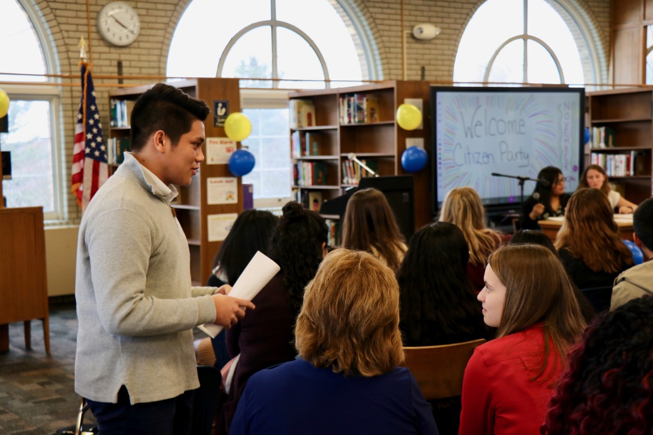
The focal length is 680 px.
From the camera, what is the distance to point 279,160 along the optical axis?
9.52m

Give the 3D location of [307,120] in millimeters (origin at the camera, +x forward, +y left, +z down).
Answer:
(8391, 231, -1189)

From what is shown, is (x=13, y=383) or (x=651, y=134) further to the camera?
(x=651, y=134)

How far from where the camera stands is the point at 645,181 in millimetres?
9672

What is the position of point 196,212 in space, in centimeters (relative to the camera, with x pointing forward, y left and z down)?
(660, 126, -4)

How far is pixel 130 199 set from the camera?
1711 mm

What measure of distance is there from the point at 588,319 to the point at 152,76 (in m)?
6.55

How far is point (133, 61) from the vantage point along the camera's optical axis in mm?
8062

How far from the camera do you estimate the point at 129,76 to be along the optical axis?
7.28 metres

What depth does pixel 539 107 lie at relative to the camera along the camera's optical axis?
7.91 metres

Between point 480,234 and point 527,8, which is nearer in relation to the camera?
point 480,234

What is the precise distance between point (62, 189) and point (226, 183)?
258 cm

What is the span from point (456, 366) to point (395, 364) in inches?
36.4

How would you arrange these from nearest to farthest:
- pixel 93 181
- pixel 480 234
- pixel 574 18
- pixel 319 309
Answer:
pixel 319 309 → pixel 480 234 → pixel 93 181 → pixel 574 18

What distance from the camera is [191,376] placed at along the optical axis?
1.85 meters

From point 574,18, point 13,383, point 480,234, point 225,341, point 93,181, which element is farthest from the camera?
point 574,18

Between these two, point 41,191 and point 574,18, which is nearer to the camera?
point 41,191

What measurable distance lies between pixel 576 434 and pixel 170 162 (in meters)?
1.31

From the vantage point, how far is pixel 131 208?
5.57ft

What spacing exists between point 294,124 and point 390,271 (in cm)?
707

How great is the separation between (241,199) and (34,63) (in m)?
3.19

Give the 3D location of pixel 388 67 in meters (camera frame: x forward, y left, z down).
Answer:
(9.95, -0.91, -2.19)

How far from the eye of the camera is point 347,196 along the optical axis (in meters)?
5.63
